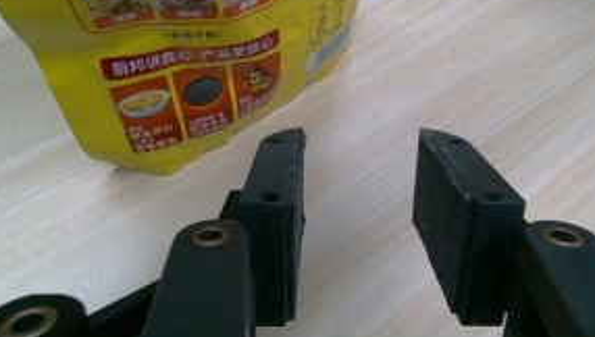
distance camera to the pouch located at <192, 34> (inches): 5.1
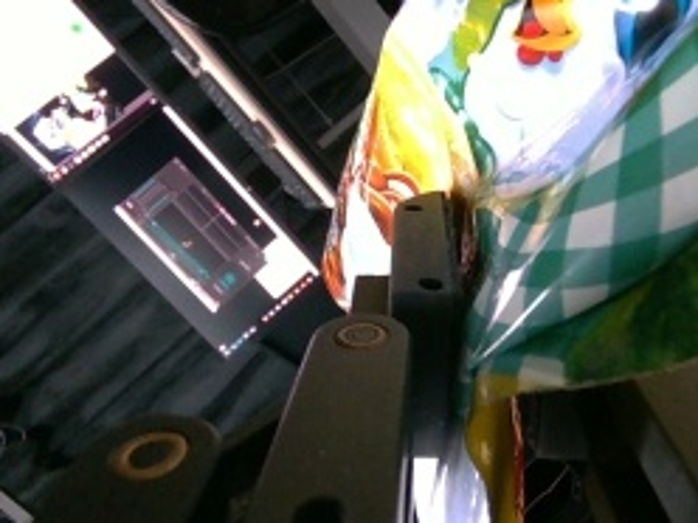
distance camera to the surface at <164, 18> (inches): 56.6
